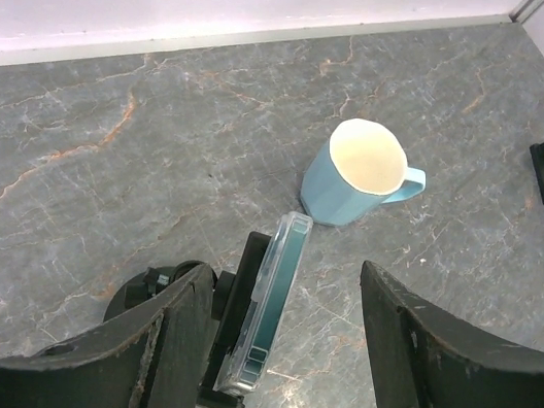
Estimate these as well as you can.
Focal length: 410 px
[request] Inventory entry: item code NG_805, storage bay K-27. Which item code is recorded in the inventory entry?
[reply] The recorded item code is NG_805.
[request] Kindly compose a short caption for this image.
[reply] A robotic gripper approaches a phone-like device on a black stand beside a mug on a marbled surface.
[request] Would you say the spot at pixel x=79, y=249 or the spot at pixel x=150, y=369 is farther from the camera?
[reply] the spot at pixel x=79, y=249
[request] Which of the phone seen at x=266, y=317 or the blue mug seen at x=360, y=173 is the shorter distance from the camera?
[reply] the phone
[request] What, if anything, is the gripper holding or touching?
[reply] The gripper's fingers are open, and nothing is clearly held between them, although the left finger overlaps the black stand in the view.
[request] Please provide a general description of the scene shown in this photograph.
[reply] The photograph looks down on a grey, marble-patterned surface with pale and rust-coloured veins. A light blue mug with a cream interior stands on it, and a phone-like object in a clear case rests in a black stand nearby. Two dark gripper fingers extend into view from the bottom edge, and a pale border runs along the top.
